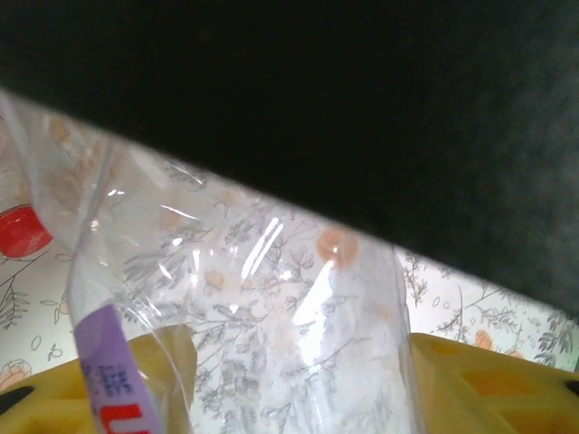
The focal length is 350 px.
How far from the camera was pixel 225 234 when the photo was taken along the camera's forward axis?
0.280 m

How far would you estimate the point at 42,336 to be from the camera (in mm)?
220

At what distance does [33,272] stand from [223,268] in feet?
0.409

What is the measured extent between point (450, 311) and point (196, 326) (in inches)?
8.82

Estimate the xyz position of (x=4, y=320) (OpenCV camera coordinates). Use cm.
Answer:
(-17.9, 6.4, 21.8)

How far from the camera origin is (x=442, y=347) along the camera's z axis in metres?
0.080

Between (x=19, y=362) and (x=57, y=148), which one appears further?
(x=57, y=148)

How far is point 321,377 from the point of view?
0.868 feet

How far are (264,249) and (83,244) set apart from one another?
0.131m

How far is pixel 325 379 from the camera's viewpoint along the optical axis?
265 millimetres

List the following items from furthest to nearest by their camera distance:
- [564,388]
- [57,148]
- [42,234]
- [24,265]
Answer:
[57,148] → [24,265] → [42,234] → [564,388]

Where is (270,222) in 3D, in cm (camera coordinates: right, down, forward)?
(-1.9, 0.4, 29.6)

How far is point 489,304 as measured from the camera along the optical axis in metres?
0.338

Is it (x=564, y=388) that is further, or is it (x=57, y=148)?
(x=57, y=148)

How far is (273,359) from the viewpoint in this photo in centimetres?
25.9

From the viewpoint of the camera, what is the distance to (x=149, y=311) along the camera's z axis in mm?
242

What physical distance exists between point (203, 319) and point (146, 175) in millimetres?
121

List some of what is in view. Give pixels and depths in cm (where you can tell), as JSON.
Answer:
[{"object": "clear plastic bottle", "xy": [271, 298]}, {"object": "red cap", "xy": [22, 230], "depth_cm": 20.1}]
